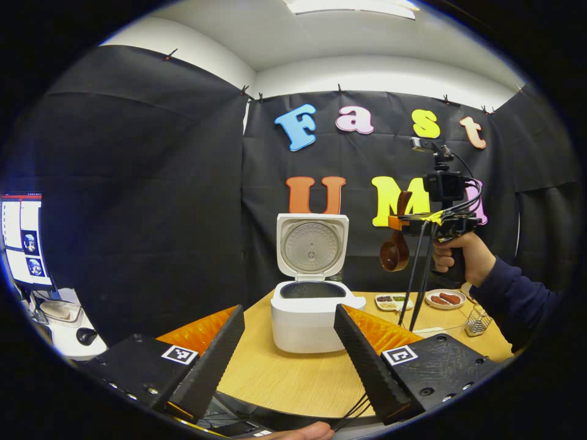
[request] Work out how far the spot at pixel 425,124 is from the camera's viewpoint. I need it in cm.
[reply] Estimated at 81.7 cm.
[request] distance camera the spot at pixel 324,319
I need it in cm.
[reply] It's about 35.7 cm away.
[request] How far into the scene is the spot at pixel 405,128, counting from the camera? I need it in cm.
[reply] It's about 86.3 cm away.
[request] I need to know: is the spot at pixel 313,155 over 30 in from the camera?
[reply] yes
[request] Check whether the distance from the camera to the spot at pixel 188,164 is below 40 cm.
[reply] no
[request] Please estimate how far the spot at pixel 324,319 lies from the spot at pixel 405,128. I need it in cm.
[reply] Roughly 112.9 cm in a straight line.
